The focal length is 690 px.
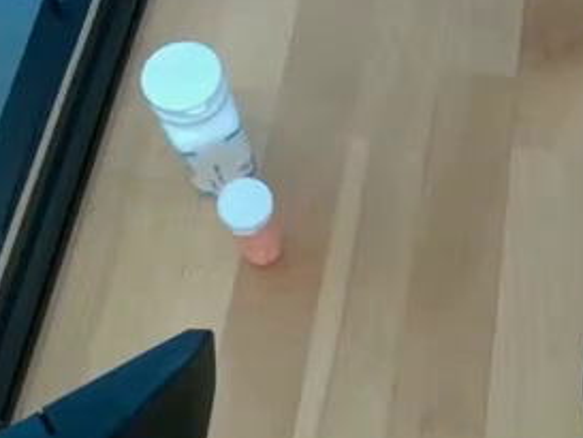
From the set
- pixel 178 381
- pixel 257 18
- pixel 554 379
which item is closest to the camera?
pixel 178 381

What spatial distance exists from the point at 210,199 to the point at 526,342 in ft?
0.629

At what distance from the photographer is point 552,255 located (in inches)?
14.40

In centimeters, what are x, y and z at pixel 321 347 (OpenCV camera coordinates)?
(1.6, 6.7, 36.1)

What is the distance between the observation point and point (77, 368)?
1.217ft

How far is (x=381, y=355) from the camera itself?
35.6cm

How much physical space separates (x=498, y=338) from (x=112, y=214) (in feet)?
0.742

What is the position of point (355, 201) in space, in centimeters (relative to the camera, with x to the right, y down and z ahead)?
(3.7, -0.9, 39.2)

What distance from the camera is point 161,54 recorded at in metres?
0.343

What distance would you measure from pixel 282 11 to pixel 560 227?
220 millimetres

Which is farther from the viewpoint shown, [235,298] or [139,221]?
[139,221]

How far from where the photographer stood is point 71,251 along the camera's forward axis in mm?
399

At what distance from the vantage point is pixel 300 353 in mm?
361

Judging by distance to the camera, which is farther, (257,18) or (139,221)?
(257,18)

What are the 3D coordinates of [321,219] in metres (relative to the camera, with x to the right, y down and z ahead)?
(0.017, 0.000, 0.390)

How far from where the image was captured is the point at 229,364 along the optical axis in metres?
0.363

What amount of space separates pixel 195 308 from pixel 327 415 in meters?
0.092

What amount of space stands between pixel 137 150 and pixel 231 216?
11.8 cm

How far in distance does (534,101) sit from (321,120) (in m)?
0.128

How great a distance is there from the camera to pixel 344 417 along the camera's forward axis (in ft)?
1.132

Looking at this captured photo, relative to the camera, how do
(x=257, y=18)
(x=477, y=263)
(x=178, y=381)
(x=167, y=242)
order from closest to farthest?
(x=178, y=381), (x=477, y=263), (x=167, y=242), (x=257, y=18)

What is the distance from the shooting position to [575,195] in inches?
14.87

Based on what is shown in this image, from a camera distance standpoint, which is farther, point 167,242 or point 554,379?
point 167,242
